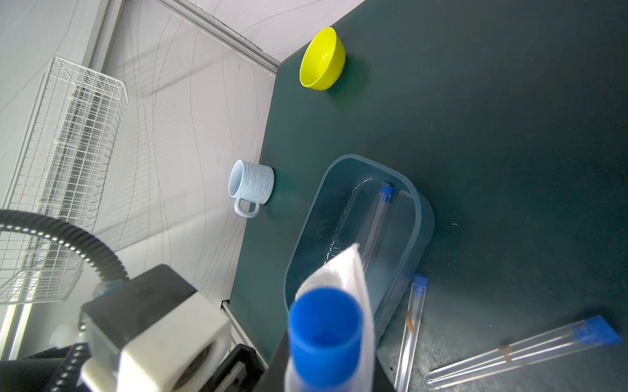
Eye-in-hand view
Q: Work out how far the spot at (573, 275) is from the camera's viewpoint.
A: Close to 17.7 centimetres.
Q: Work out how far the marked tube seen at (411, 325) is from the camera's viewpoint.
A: Close to 25.4 centimetres.
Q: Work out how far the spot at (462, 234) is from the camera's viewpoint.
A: Close to 24.1 centimetres.
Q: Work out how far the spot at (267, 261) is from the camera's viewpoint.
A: Close to 52.8 centimetres.
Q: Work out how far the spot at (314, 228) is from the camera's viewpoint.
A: Close to 35.5 centimetres.
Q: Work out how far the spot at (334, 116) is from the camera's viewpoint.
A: Close to 45.5 centimetres.
